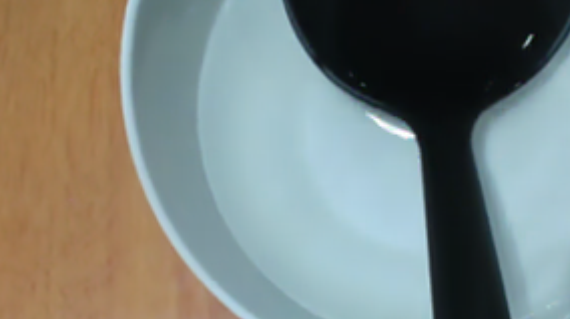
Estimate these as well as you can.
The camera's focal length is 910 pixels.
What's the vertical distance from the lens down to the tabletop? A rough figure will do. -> The camera is at 33 cm.
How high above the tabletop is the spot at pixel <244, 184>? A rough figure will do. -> It's 3 cm up.
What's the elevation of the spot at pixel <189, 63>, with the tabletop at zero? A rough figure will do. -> Its height is 5 cm.
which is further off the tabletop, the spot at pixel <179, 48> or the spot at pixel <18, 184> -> It's the spot at pixel <179, 48>.
